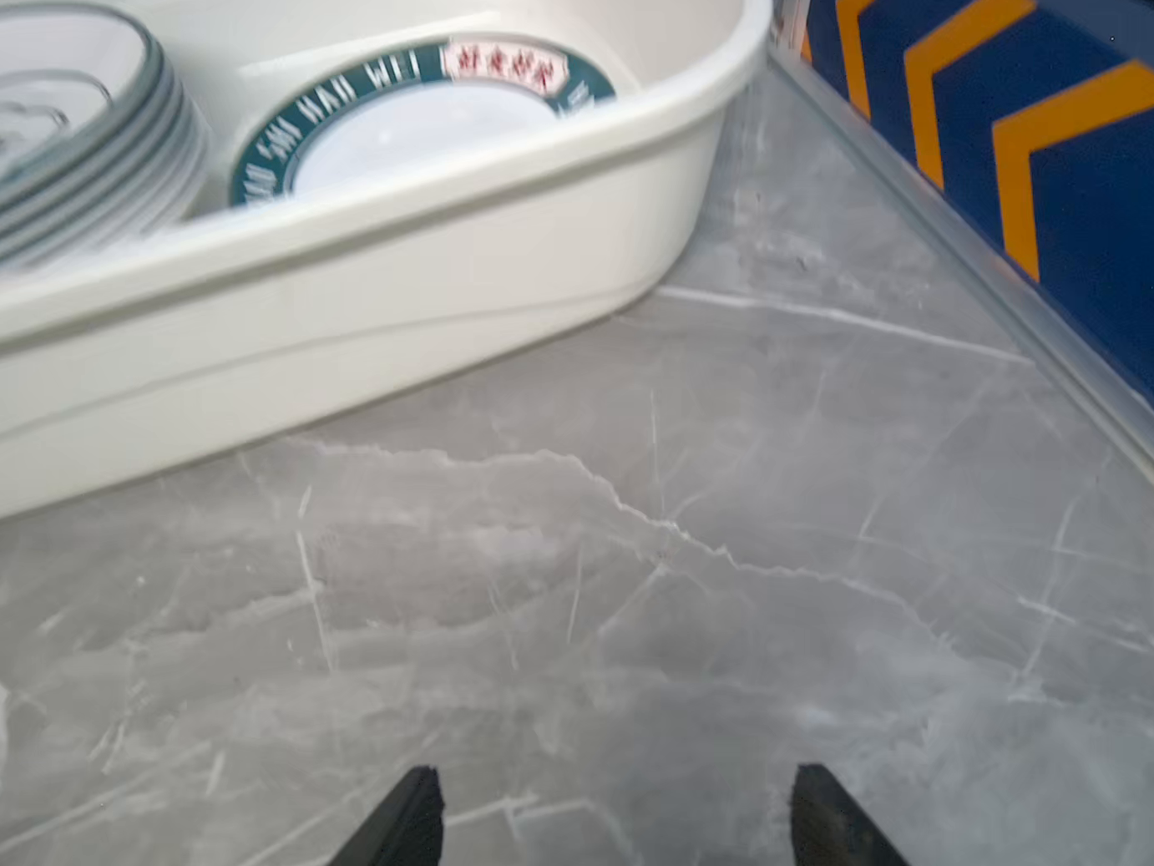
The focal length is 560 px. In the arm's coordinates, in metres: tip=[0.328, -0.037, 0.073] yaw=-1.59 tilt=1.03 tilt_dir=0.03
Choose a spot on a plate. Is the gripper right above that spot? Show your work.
Plate: at (419, 101)
Spot straight below the gripper: (628, 816)
Gap right in the picture ~ -0.105 m
Gap up in the picture ~ 0.317 m
Picture right, in the arm's axes = (cos(yaw), sin(yaw)) = (cos(-1.59), sin(-1.59)) = (-0.019, -1.000)
Picture up, in the arm's axes = (-sin(yaw), cos(yaw)) = (1.000, -0.019)
Move = gap right * picture right + gap up * picture up = -0.105 * (-0.019, -1.000) + 0.317 * (1.000, -0.019) = (0.319, 0.099) m
New position = tip + move = (0.328, -0.037) + (0.319, 0.099) = (0.647, 0.062) m
Distance to move = sqrt(0.319**2 + 0.099**2) = 0.334 m
Lined up (within 0.02 m)? 0.334 >= 0.02, so no
